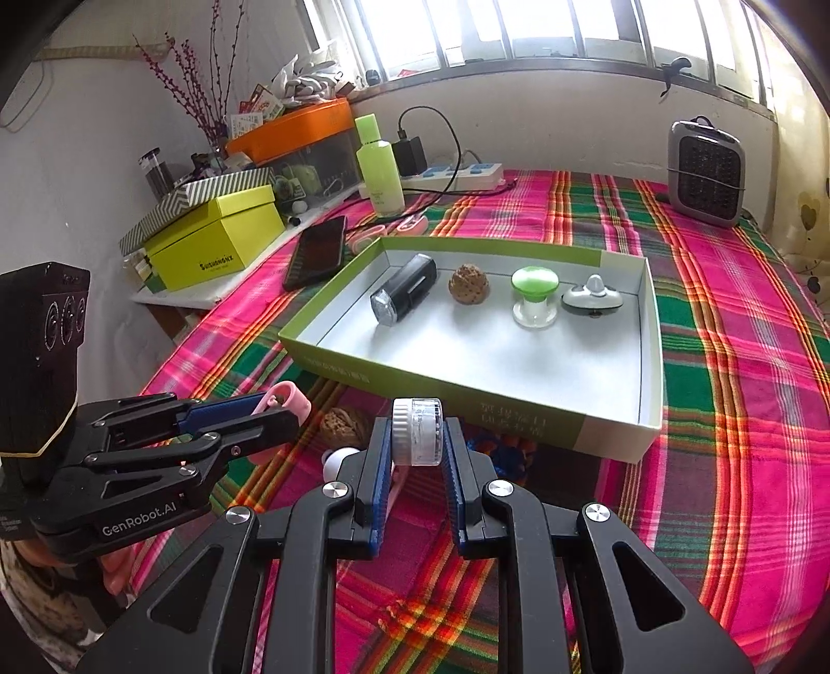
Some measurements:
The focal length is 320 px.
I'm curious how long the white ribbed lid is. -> Roughly 2.6 cm
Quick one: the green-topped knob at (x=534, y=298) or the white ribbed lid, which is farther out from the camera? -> The green-topped knob
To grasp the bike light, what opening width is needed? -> Roughly 3.1 cm
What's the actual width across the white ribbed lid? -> Roughly 1.8 cm
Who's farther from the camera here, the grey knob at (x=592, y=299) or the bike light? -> The bike light
